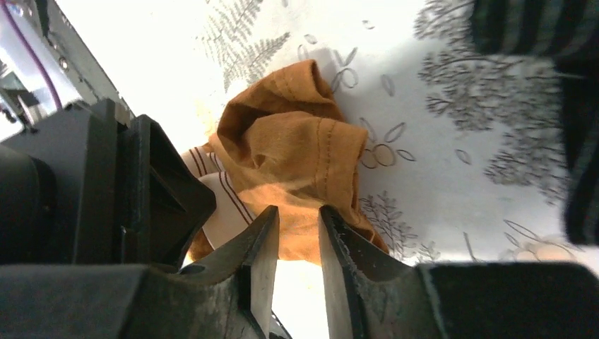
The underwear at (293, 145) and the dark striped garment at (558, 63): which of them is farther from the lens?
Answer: Of the underwear at (293, 145) and the dark striped garment at (558, 63), the one farther from the camera is the underwear.
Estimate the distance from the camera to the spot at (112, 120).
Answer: The depth of the spot at (112, 120) is 104 mm.
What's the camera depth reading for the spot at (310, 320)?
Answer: Looking through the camera, the spot at (310, 320) is about 266 mm away.
